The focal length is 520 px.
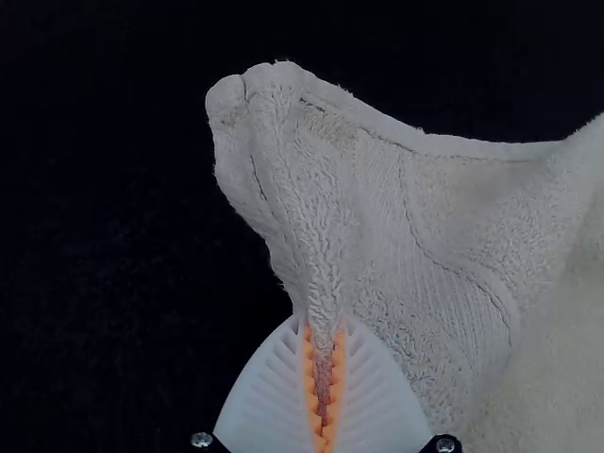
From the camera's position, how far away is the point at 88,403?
0.165 metres

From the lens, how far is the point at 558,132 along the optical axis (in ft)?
0.868

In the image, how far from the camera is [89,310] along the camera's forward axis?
18.2 centimetres

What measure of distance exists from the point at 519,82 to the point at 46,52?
0.935 ft

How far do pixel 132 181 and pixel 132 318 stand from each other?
0.207ft

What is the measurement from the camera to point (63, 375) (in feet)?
0.551

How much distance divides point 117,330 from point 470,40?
0.843ft

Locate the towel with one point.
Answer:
(377, 216)

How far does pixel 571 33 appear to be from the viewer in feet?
1.065

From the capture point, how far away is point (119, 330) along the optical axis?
0.593 ft

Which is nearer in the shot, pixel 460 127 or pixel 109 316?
pixel 109 316

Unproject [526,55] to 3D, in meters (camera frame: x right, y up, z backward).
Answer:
(0.127, 0.117, -0.296)

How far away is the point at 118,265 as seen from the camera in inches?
7.60

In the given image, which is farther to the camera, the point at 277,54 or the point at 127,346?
the point at 277,54

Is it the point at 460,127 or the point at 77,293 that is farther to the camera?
the point at 460,127

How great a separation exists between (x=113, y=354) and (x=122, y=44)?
0.175m

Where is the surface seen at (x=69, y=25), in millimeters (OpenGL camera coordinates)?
(-163, 131, -260)

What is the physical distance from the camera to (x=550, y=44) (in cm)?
30.9
